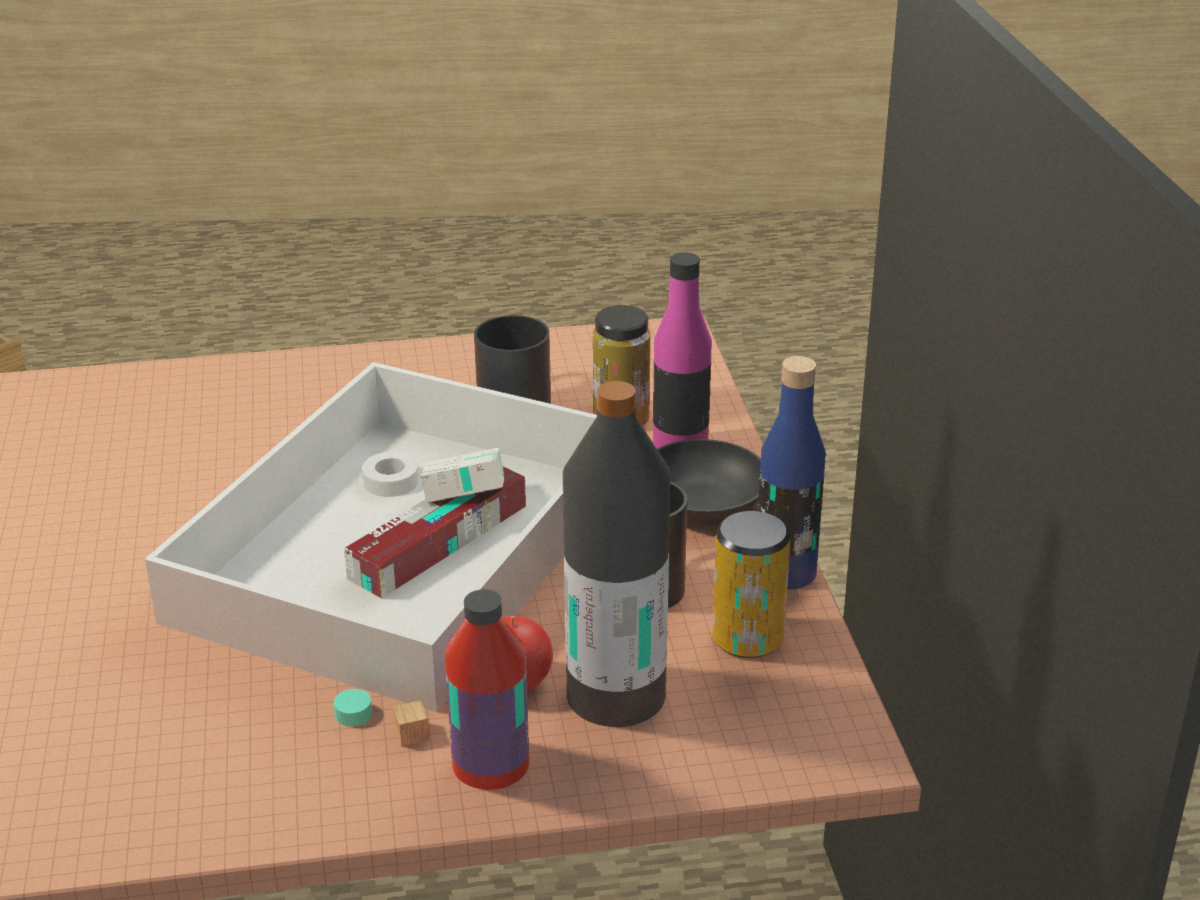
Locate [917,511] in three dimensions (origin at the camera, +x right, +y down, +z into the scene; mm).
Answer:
(379, 73, 2075)

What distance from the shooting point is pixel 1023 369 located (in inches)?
67.13

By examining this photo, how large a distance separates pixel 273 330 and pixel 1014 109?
2.70 m

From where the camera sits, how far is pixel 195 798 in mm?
1429

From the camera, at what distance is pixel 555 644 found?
5.238ft

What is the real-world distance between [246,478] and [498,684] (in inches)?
17.52

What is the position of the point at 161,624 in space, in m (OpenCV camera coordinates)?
(-0.409, 0.163, 1.622)

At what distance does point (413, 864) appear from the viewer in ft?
4.56

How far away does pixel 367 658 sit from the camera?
4.992 feet

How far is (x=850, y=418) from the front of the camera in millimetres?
3755

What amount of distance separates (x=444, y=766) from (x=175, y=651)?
0.30 m

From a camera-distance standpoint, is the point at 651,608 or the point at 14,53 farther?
the point at 14,53

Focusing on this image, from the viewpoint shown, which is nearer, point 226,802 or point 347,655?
point 226,802

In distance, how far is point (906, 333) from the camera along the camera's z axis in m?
2.05

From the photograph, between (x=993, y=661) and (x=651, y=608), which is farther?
(x=993, y=661)

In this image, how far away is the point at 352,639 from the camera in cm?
151.8

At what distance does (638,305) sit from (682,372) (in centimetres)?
243.3
